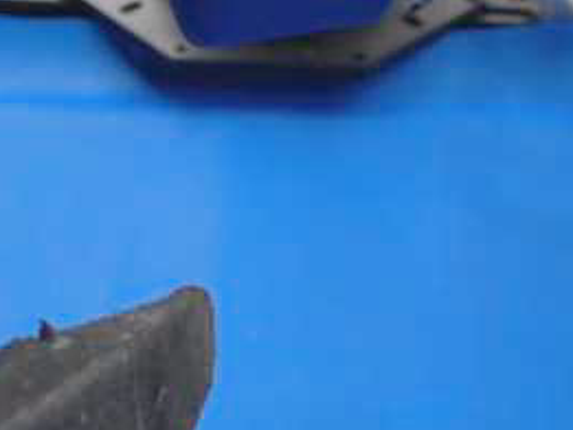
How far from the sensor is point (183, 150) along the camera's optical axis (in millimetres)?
605

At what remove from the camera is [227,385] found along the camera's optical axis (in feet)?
1.677

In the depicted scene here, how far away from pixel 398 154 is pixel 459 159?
2.7 centimetres

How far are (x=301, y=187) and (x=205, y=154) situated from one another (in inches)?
1.77

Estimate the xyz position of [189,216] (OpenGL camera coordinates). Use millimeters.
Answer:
(-39, -1, -576)

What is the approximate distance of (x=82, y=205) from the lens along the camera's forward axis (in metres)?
0.580

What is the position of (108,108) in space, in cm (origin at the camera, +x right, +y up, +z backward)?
(-7.7, 4.6, -62.4)

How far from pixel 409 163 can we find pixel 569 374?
0.131 m

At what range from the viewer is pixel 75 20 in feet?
2.158

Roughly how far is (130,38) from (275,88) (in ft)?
0.221

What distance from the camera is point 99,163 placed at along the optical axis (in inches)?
23.55

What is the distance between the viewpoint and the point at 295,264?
1.829ft

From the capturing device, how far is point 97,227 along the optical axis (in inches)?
22.48

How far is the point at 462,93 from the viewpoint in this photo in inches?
25.02

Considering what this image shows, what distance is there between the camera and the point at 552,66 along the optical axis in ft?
2.111

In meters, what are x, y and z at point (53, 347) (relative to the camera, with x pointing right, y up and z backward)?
(-0.023, -0.013, -0.138)

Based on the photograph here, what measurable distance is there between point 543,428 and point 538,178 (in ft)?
0.455
